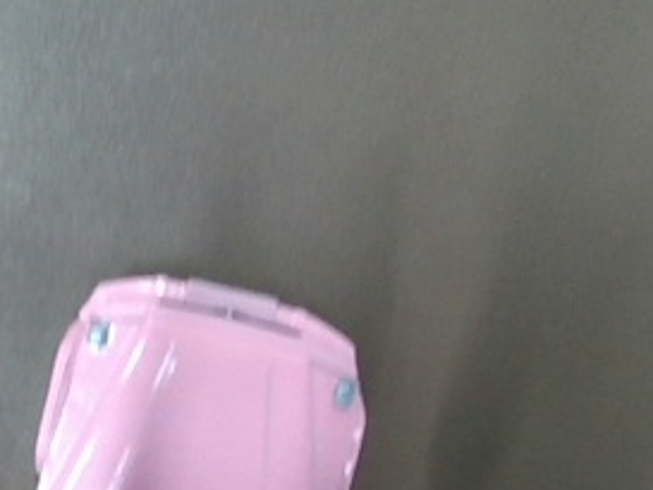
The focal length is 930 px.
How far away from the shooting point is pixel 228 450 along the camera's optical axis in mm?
139

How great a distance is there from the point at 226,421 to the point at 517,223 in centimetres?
6.9

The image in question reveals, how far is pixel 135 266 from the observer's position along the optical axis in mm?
166

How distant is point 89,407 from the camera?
0.138 meters

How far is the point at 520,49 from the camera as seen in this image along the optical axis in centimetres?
17.9

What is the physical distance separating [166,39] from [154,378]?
0.208 feet

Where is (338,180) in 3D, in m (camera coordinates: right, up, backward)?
(0.002, 0.011, -0.172)

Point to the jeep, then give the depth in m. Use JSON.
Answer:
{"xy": [202, 460], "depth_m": 0.138}

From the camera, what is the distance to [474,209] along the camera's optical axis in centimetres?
17.6

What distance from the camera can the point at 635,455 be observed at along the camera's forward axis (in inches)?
7.10

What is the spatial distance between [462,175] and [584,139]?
0.023m

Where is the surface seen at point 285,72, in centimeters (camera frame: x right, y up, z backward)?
(-0.8, 3.0, -17.1)

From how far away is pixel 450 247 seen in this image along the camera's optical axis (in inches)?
6.91

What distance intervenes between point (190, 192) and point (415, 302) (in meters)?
0.046

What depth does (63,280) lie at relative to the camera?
0.163 meters
